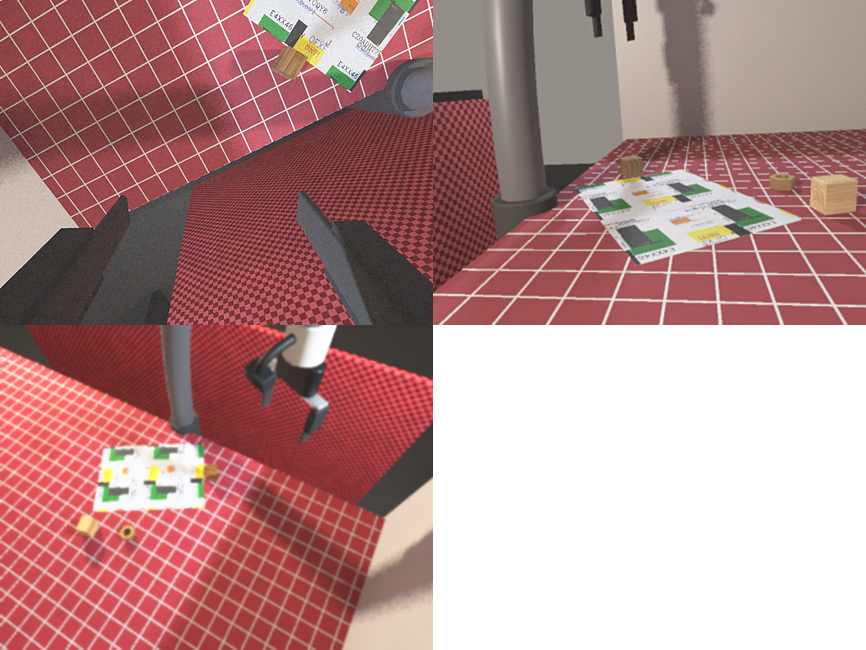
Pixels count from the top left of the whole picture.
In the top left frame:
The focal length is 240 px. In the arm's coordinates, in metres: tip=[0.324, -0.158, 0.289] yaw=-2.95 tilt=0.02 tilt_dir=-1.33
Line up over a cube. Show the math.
Cube: pixel (289, 63)
Where the gripper would land: (212, 133)
Error right in the picture ~ 0.112 m
Error up in the picture ~ 0.105 m
Picture right, in the arm's axes = (cos(yaw), sin(yaw)) = (cos(-2.95), sin(-2.95)) = (-0.982, -0.190)
Picture up, in the arm's axes = (-sin(yaw), cos(yaw)) = (0.190, -0.982)
Move = error right * picture right + error up * picture up = 0.112 * (-0.982, -0.190) + 0.105 * (0.190, -0.982) = (-0.090, -0.124) m
Goal = tip + move = (0.324, -0.158) + (-0.090, -0.124) = (0.234, -0.282) m
Length of the move = sqrt((-0.090)**2 + (-0.124)**2) = 0.153 m
Lined up to begin with (within 0.02 m)? 0.153 >= 0.02, so no
